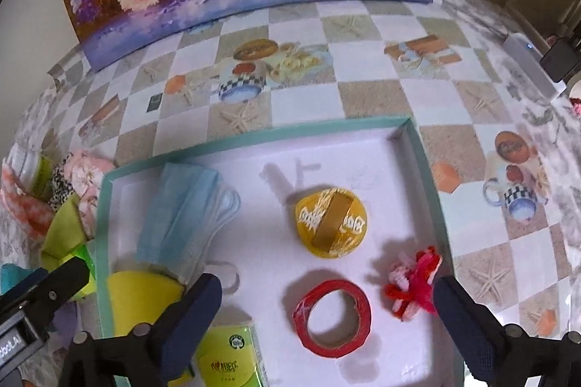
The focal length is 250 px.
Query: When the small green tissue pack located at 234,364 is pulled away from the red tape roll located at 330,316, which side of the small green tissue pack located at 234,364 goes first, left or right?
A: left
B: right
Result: A
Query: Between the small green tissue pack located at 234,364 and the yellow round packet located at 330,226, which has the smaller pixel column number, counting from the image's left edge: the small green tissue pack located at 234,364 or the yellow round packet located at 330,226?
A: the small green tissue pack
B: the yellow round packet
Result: A
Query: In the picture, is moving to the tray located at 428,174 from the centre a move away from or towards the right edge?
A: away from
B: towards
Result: B
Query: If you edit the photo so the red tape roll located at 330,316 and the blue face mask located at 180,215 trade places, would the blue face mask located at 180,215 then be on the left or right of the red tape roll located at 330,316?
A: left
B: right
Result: B
